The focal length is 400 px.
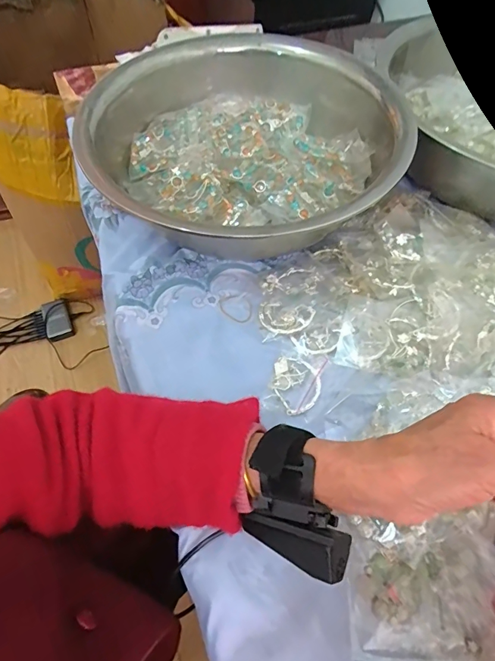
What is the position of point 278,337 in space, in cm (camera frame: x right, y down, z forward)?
(3.0, 0.7, 38.7)

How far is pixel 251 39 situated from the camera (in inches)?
20.17

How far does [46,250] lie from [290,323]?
1513 mm

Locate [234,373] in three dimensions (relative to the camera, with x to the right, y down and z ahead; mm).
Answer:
(-12, 40, 365)

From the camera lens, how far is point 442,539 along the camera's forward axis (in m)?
0.29

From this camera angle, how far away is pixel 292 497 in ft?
0.78

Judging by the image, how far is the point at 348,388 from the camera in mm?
355

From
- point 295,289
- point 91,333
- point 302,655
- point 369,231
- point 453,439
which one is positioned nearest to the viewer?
point 453,439

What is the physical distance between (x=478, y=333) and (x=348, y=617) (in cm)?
25.0

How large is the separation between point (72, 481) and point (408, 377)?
28.2 cm

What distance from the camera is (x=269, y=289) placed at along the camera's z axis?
1.343 ft

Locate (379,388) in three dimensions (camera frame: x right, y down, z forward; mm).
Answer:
(119, 52, 359)

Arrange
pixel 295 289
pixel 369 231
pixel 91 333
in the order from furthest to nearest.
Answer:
pixel 91 333 > pixel 369 231 > pixel 295 289

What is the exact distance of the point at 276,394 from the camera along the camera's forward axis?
0.35 meters

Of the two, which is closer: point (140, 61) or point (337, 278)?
point (337, 278)

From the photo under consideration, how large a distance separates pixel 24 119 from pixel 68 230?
2.615 ft

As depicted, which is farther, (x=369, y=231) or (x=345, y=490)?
(x=369, y=231)

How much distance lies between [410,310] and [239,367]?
171 millimetres

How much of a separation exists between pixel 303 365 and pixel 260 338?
5.1 cm

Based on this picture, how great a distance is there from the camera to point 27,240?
5.115ft

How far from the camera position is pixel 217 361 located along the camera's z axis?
37.4 cm

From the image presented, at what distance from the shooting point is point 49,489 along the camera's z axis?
253 mm

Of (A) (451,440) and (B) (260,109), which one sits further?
(B) (260,109)
